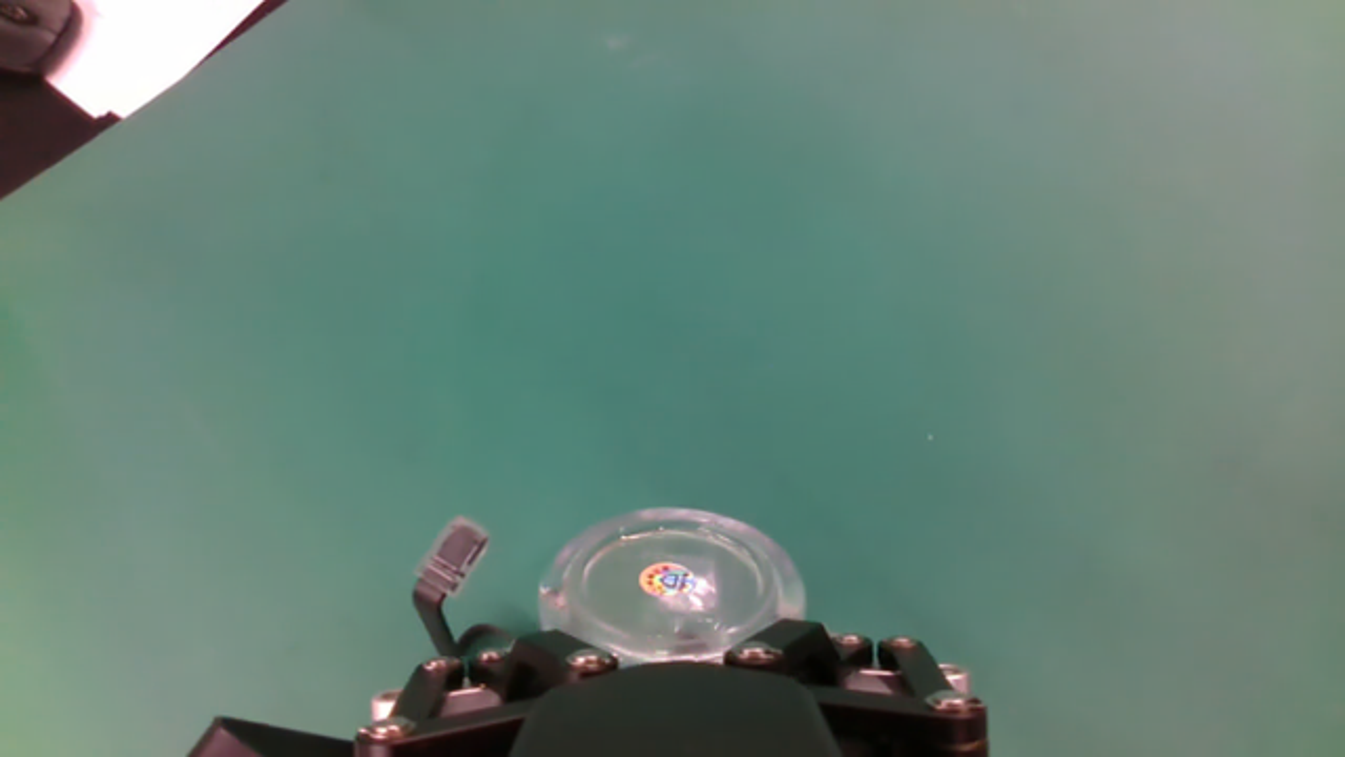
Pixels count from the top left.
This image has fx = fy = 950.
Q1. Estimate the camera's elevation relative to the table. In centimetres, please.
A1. It's 40.5 cm up.

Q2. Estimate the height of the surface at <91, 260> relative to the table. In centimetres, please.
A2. It's 0.0 cm up.

